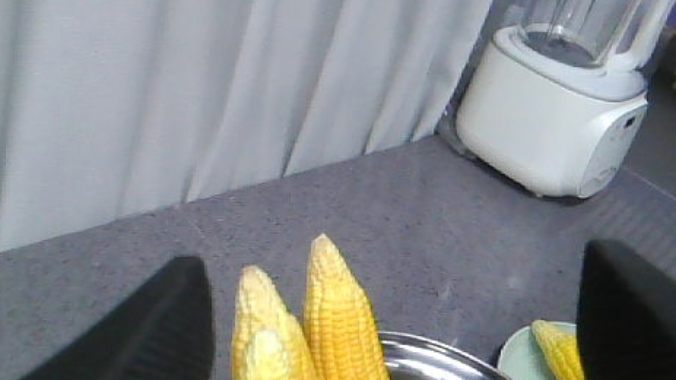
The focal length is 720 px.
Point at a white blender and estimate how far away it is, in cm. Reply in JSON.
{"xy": [554, 101], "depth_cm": 87.8}
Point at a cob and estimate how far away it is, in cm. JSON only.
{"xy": [340, 326], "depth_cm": 39.8}
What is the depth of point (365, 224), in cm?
79.5
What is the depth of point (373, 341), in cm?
40.7
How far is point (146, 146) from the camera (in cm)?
67.1
